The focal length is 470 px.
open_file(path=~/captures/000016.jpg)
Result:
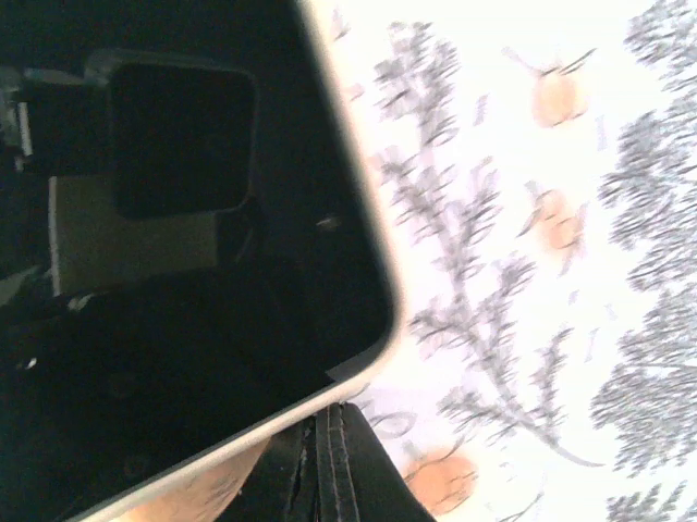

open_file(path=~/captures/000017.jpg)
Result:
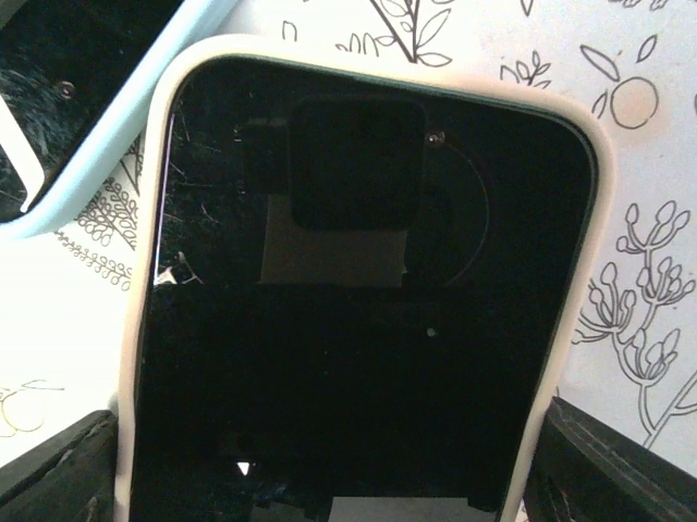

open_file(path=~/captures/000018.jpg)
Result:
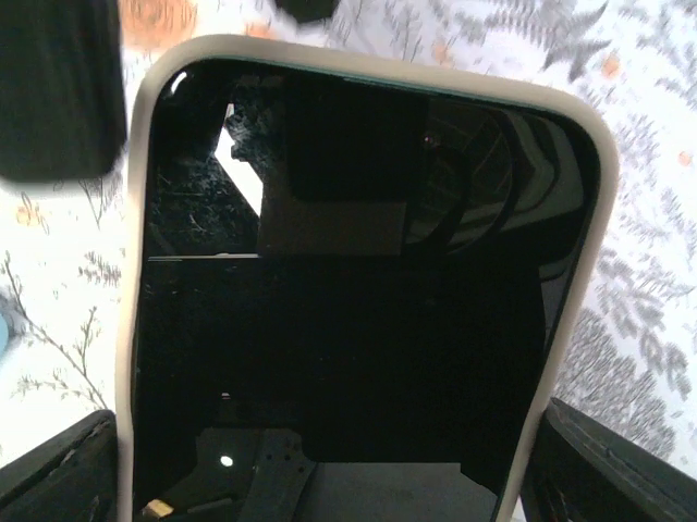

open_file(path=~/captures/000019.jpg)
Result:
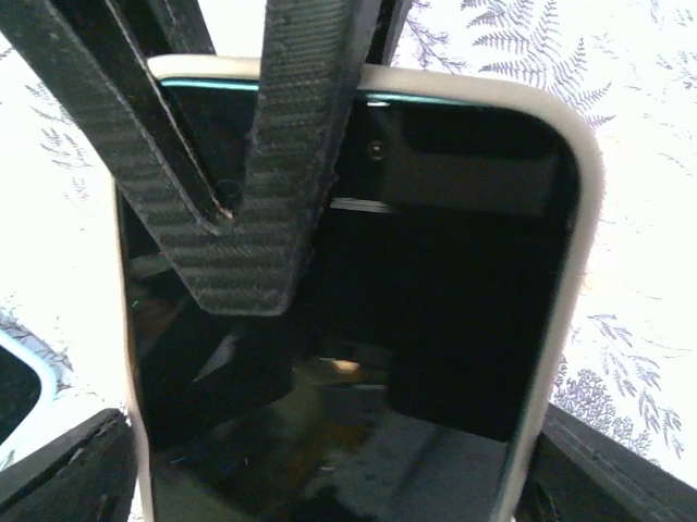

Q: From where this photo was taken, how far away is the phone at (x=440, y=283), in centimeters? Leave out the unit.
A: 7.5
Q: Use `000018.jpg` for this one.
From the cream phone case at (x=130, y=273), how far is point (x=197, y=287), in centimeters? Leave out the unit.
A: 1.1
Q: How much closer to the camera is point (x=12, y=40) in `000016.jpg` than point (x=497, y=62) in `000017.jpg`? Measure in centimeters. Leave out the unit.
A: 2.5
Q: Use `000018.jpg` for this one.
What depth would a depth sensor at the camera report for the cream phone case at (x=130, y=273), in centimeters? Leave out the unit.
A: 7.3
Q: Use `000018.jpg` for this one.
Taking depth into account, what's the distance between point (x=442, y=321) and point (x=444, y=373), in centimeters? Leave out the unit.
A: 1.0
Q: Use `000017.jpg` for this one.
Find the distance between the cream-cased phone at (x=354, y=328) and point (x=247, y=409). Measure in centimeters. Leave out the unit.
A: 2.5
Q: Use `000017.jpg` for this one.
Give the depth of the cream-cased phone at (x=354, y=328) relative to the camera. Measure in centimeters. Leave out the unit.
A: 8.5
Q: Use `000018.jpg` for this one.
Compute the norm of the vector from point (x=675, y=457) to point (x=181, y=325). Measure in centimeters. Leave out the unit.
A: 30.9
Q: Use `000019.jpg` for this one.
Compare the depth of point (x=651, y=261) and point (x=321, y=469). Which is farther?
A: point (x=651, y=261)
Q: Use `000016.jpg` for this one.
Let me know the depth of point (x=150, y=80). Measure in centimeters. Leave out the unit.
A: 6.8
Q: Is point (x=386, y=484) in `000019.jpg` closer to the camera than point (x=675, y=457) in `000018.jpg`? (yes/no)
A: yes
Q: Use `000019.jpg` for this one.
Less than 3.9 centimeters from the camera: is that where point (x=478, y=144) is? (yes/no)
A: no
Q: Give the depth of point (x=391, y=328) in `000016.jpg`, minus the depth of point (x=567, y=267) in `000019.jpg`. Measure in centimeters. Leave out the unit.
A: 2.7
